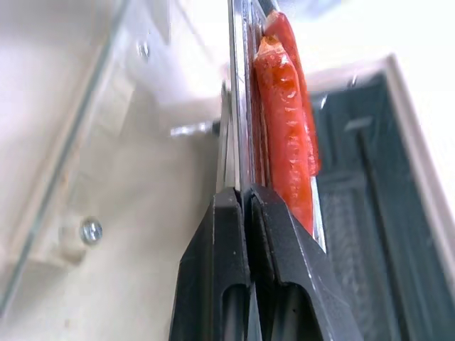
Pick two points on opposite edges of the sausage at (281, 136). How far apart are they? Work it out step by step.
Physical size ≈ 1.5 cm
Edges: (267, 138), (306, 133)
Size in pixels = √((306 - 267)² + (138 - 133)²) = 39 px
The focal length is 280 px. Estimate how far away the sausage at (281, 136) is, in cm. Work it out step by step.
Distance from the camera = focal length × physical size / size in pixels = 280 × 1.5 / 39 = 10.8 cm
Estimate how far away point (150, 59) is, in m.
0.247
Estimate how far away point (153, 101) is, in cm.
23.9
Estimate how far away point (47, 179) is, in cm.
13.8
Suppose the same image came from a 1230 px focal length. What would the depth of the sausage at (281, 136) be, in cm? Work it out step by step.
Distance from the camera = focal length × physical size / size in pixels = 1230 × 1.5 / 39 = 47.3 cm
